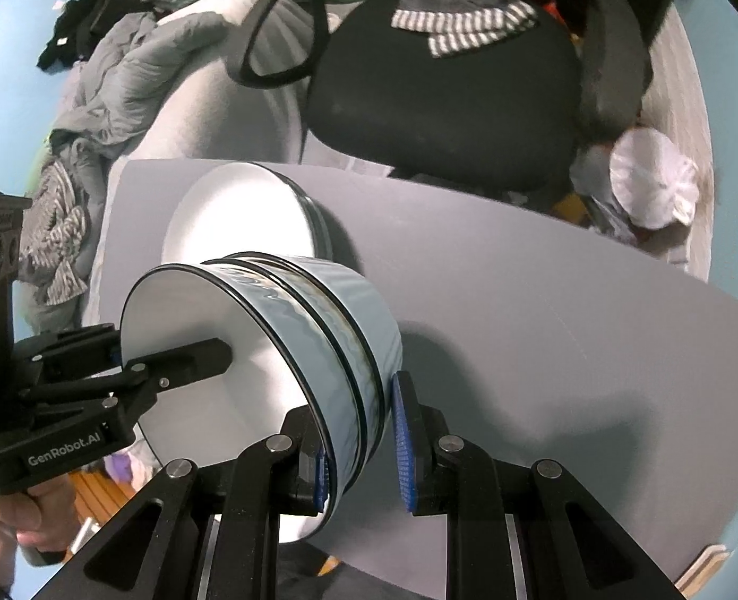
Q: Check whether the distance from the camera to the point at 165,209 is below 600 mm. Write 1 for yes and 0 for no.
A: 1
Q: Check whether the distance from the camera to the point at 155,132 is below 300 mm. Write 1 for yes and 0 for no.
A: 0
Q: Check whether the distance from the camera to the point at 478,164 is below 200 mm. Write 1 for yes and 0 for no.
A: 0
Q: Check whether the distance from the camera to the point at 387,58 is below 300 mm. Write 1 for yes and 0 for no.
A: 0
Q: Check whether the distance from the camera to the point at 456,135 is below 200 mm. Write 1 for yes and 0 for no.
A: 0
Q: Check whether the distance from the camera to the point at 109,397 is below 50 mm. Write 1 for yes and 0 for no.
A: 0
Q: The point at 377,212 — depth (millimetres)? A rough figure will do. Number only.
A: 241
